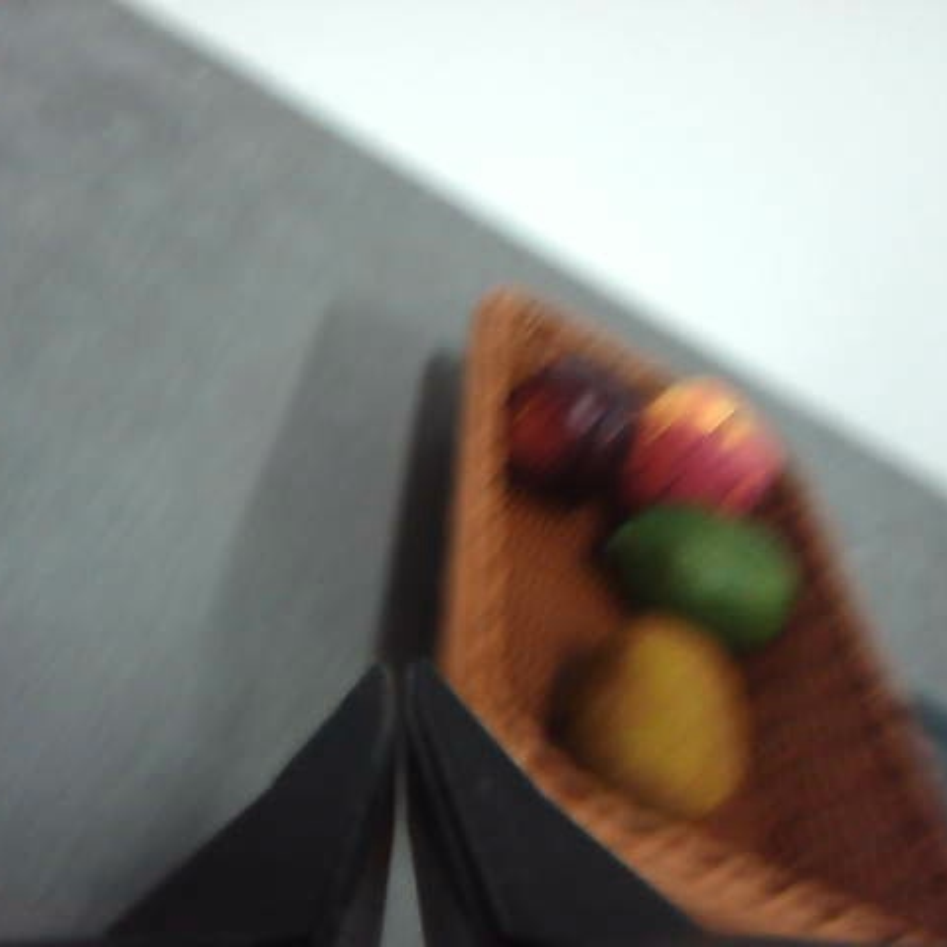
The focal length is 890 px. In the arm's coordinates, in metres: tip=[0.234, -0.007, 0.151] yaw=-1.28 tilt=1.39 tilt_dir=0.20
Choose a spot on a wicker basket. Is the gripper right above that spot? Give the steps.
Wicker basket: at (780, 790)
Spot straight below the gripper: below the picture
Error right in the picture ≈ 0.216 m
Error up in the picture ≈ 0.138 m
Picture right, in the arm's axes = (cos(yaw), sin(yaw)) = (cos(-1.28), sin(-1.28)) = (0.287, -0.958)
Picture up, in the arm's axes = (-sin(yaw), cos(yaw)) = (0.958, 0.287)
Move = error right × picture right + error up × picture up = 0.216 × (0.287, -0.958) + 0.138 × (0.958, 0.287) = (0.194, -0.167) m
Target = tip + move = (0.234, -0.007) + (0.194, -0.167) = (0.428, -0.174) m
Distance to move = √(0.194² + (-0.167)²) = 0.256 m
Lined up (within 0.02 m)? 0.256 ≥ 0.02, so no
